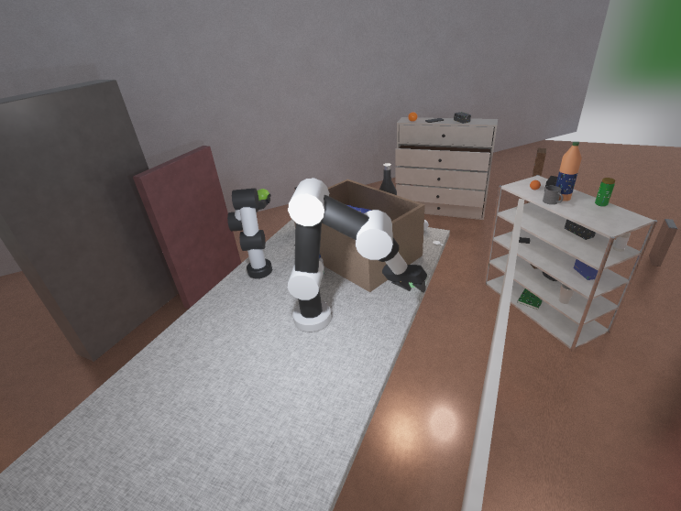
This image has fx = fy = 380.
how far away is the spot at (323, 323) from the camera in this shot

About 116.8 cm.

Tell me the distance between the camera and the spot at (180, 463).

About 86.3 cm.

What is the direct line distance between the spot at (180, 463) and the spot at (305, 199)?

About 66.7 cm.

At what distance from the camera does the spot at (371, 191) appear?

About 150.7 cm.

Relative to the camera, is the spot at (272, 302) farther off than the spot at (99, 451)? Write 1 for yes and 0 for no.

1

